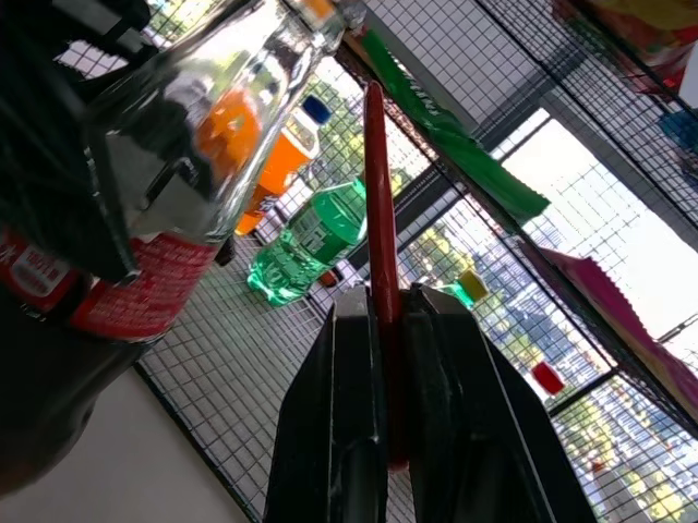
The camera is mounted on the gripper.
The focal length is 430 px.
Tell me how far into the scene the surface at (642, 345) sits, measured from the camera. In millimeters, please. 222 millimeters
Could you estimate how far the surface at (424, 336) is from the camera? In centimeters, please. 7.4 centimeters
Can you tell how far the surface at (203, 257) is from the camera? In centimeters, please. 13.3 centimeters
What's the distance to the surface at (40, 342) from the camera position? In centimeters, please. 11.8 centimeters
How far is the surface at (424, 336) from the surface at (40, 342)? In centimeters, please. 10.9 centimeters
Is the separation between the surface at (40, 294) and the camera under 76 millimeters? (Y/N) N
